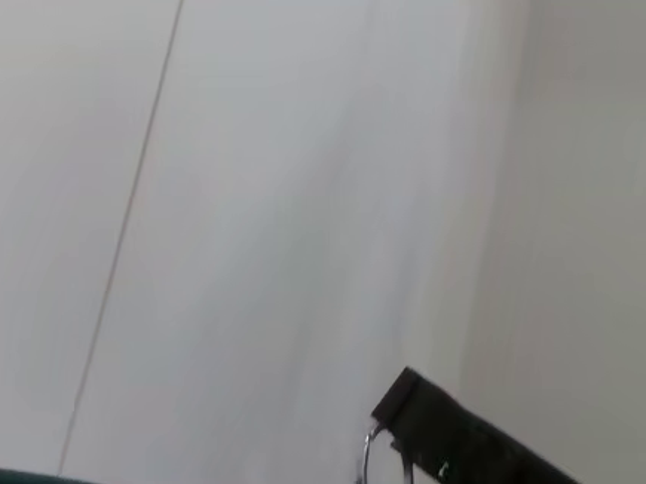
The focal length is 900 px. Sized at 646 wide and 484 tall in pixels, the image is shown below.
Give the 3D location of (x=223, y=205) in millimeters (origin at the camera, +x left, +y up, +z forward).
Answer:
(91, 33, 820)

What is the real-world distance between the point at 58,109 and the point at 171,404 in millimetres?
292

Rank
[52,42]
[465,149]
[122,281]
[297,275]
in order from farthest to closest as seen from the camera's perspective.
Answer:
1. [465,149]
2. [297,275]
3. [122,281]
4. [52,42]

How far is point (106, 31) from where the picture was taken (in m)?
0.646

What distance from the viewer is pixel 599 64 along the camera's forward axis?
1.749 metres

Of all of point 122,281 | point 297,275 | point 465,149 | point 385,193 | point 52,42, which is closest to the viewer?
point 52,42

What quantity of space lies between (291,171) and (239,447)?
0.945 ft

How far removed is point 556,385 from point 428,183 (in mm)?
491

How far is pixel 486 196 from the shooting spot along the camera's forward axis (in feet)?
5.570

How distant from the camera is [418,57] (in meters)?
1.257

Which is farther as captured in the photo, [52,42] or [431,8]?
[431,8]

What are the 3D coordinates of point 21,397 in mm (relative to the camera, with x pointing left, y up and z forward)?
(204, -105, 599)

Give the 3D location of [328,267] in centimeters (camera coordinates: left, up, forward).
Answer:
(-0.7, -3.0, 105.8)

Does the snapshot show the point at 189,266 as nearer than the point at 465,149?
Yes

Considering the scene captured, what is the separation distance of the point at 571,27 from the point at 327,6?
951mm

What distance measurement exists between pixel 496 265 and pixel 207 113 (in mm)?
1040

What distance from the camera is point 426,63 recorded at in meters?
1.292

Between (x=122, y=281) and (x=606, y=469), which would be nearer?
(x=122, y=281)

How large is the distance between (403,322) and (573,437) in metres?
0.457

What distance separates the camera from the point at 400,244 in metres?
1.279

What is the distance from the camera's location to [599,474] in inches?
61.37

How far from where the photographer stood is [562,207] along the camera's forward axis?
5.583 feet

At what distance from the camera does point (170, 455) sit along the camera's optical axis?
2.570ft
